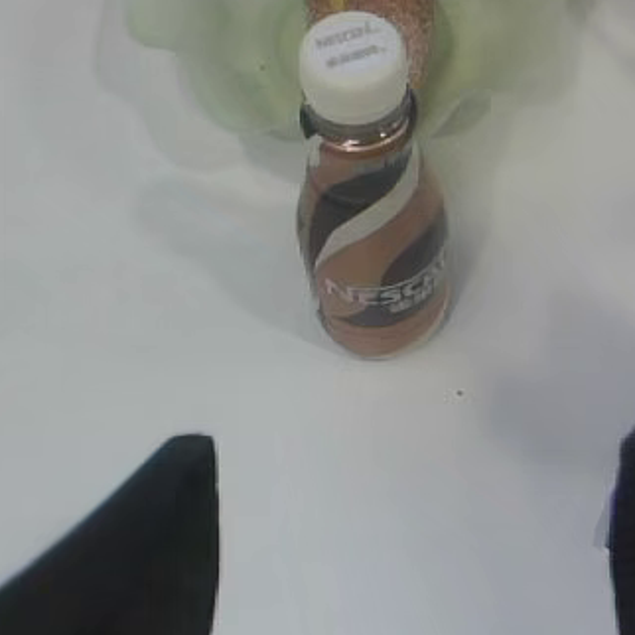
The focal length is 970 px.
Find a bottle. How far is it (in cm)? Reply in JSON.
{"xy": [371, 223], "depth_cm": 32.5}
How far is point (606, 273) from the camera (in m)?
0.425
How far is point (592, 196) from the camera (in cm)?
44.6
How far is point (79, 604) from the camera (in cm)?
8.0
